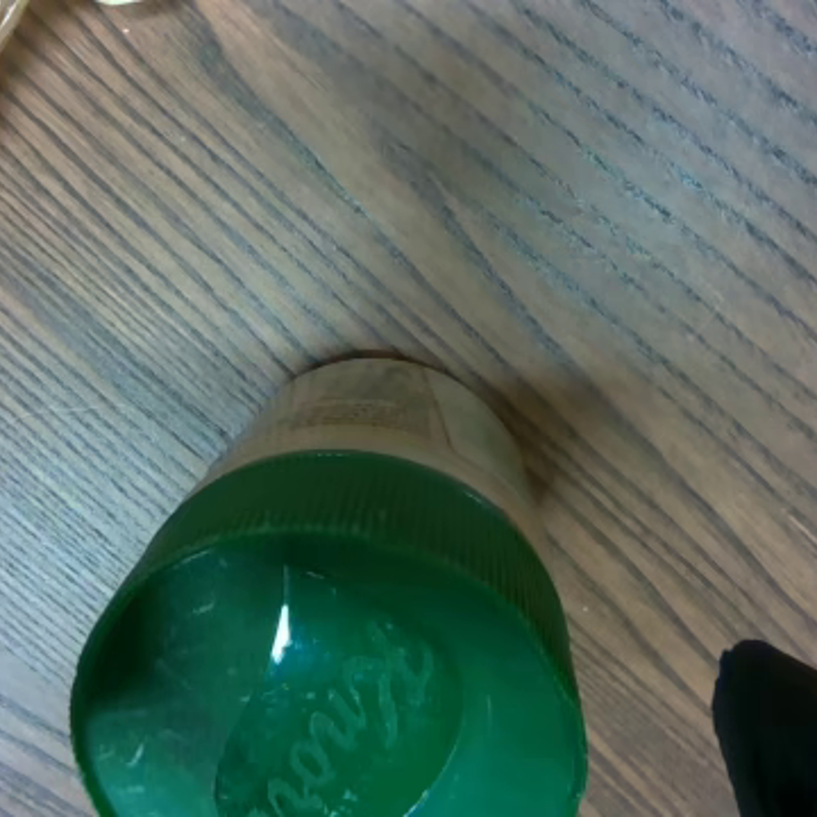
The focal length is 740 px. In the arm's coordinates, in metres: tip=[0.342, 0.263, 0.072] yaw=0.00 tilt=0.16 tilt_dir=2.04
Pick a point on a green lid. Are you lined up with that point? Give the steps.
Green lid: pixel (323, 672)
Spot straight below the gripper: (364, 676)
Gap right in the image: about -0.004 m
Gap up in the image: about 0.005 m
Image right, in the arm's axes = (cos(yaw), sin(yaw)) = (cos(0.00), sin(0.00)) = (1.000, 0.000)
Image up, in the arm's axes = (-sin(yaw), cos(yaw)) = (0.000, 1.000)
Move = gap right * image right + gap up * image up = -0.004 * (1.000, 0.000) + 0.005 * (0.000, 1.000) = (-0.004, 0.005) m
Goal = tip + move = (0.342, 0.263) + (-0.004, 0.005) = (0.338, 0.268) m
Length of the move = sqrt((-0.004)^2 + 0.005^2) = 0.006 m
Lined up (within 0.02 m)? 0.006 < 0.02, so yes
